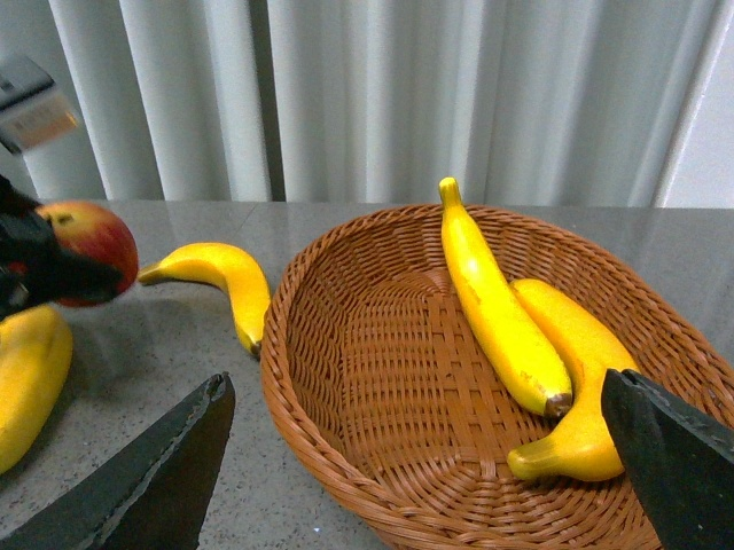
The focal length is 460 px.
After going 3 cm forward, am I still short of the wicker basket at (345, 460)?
Yep.

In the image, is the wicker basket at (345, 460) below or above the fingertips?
Below.

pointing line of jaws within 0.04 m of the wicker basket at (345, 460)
Nope.

